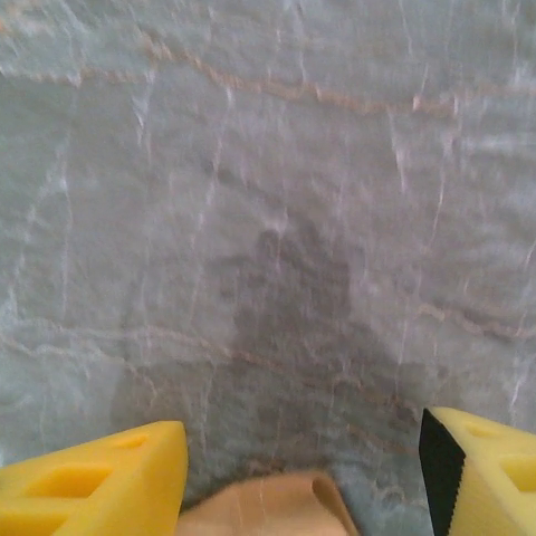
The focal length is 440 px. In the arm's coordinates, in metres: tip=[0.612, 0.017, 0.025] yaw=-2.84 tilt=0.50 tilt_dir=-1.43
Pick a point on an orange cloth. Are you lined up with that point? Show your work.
Orange cloth: pixel (298, 503)
Spot straight below the gripper: (301, 426)
Error right in the image ≈ -0.001 m
Error up in the image ≈ -0.016 m
Image right, in the arm's axes = (cos(yaw), sin(yaw)) = (cos(-2.84), sin(-2.84)) = (-0.955, -0.297)
Image up, in the arm's axes = (-sin(yaw), cos(yaw)) = (0.297, -0.955)
Move = error right × image right + error up × image up = -0.001 × (-0.955, -0.297) + (-0.016) × (0.297, -0.955) = (-0.004, 0.016) m
Goal = tip + move = (0.612, 0.017) + (-0.004, 0.016) = (0.608, 0.033) m
Distance to move = √((-0.004)² + 0.016²) = 0.016 m
Lined up (within 0.02 m)? 0.016 < 0.02, so yes
